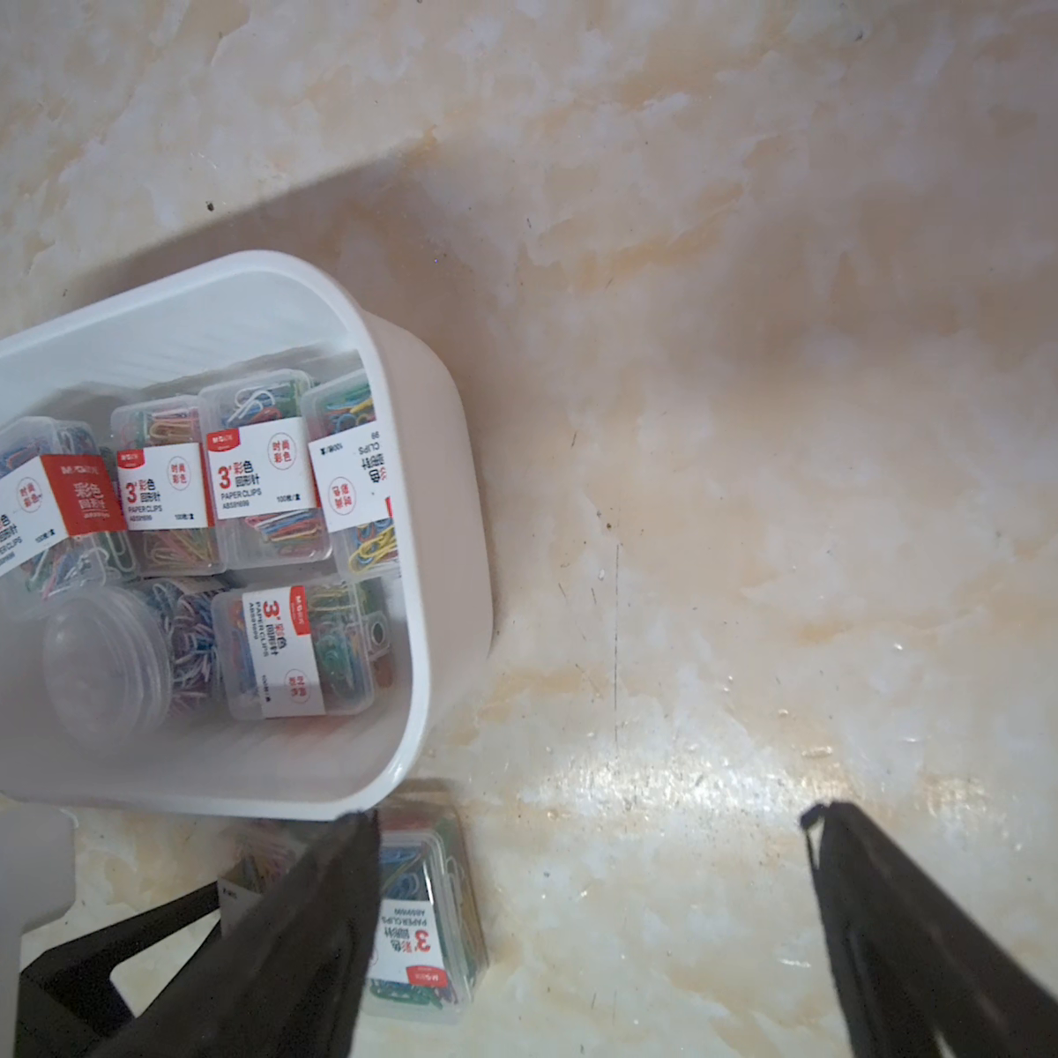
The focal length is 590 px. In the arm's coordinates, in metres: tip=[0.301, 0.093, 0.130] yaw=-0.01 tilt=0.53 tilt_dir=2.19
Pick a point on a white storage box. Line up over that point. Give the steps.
White storage box: pixel (253, 306)
Going straight down, the gripper lands at: (705, 661)
Offset right in the picture ≈ -0.144 m
Offset up in the picture ≈ 0.113 m
Picture right, in the arm's axes = (cos(yaw), sin(yaw)) = (cos(-0.01), sin(-0.01)) = (1.000, -0.010)
Picture up, in the arm's axes = (-sin(yaw), cos(yaw)) = (0.010, 1.000)
Move = offset right * picture right + offset up * picture up = -0.144 * (1.000, -0.010) + 0.113 * (0.010, 1.000) = (-0.143, 0.114) m
Target = tip + move = (0.301, 0.093) + (-0.143, 0.114) = (0.158, 0.207) m
Length of the move = sqrt((-0.143)^2 + 0.114^2) = 0.183 m
Lined up to begin with (within 0.02 m)? 0.183 >= 0.02, so no
